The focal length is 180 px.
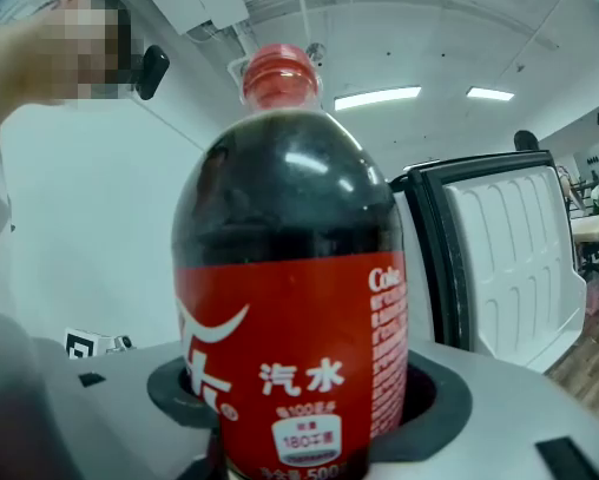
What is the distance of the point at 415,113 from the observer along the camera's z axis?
306.6 cm

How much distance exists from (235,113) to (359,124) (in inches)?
106.48

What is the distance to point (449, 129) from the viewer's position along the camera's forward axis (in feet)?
11.186

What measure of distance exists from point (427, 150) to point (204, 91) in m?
5.609

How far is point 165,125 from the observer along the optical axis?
850mm

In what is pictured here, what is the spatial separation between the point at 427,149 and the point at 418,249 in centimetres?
594.5

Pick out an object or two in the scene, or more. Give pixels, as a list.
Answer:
- bottle [294, 329]

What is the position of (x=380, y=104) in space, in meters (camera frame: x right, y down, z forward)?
(1.578, -2.670, 2.827)

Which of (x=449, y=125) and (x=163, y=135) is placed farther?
(x=449, y=125)

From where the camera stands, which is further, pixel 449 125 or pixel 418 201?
pixel 449 125

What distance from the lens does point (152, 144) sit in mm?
747

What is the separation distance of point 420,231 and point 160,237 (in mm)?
976

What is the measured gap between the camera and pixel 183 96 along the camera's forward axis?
1043mm

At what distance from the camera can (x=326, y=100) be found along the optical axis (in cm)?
266.0

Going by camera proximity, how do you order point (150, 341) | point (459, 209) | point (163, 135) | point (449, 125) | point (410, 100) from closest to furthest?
point (459, 209) → point (150, 341) → point (163, 135) → point (410, 100) → point (449, 125)

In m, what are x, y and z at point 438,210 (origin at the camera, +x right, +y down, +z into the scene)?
(0.188, -0.040, 0.205)

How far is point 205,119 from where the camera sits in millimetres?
1351

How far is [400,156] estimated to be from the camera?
14.864ft
